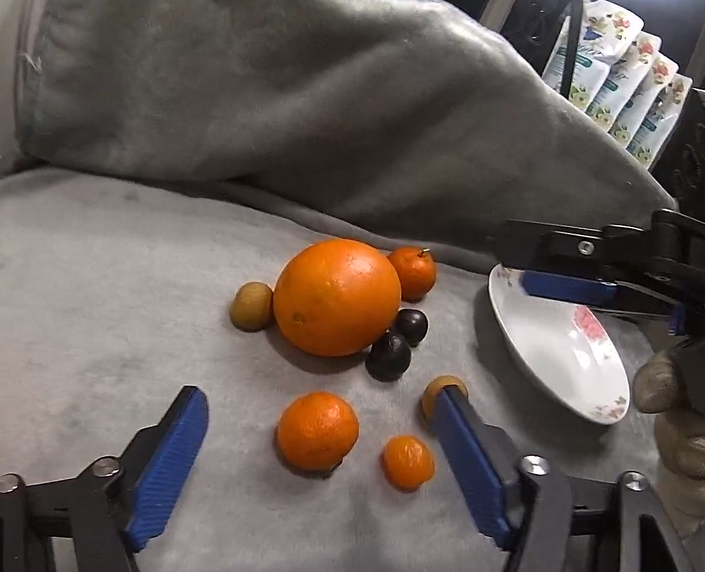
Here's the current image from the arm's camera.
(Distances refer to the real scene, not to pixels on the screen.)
The segment joining the spot at (215,517) and the spot at (576,345) has a length of 0.35 metres.
The spot at (139,79) lies at a distance from the spot at (522,319) of about 0.37 metres.
Out of the spot at (376,336) and the spot at (522,319), closest to the camera is the spot at (376,336).
